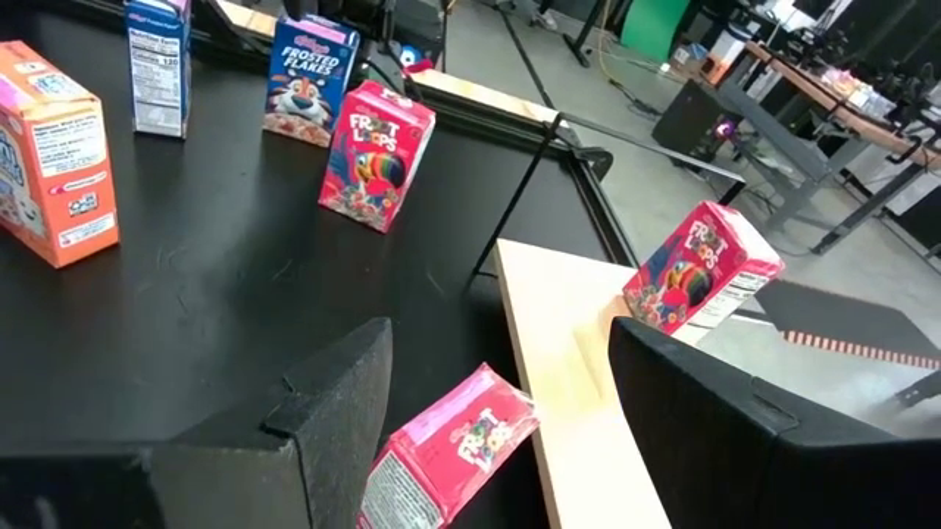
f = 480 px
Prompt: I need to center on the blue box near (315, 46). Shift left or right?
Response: Left.

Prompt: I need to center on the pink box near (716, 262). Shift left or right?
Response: Right.

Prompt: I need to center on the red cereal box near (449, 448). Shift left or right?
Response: Left.

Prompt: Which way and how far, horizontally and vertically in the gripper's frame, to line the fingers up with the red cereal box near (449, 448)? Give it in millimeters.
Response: Left 19 mm, down 92 mm.

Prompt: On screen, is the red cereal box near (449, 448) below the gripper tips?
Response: Yes.

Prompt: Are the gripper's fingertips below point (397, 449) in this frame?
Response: No.

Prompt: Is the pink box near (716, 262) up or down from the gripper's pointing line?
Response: Down.

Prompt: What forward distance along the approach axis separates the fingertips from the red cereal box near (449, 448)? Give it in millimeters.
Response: Around 69 mm.

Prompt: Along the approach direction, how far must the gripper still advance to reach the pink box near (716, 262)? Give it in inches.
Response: Around 10.5 in.

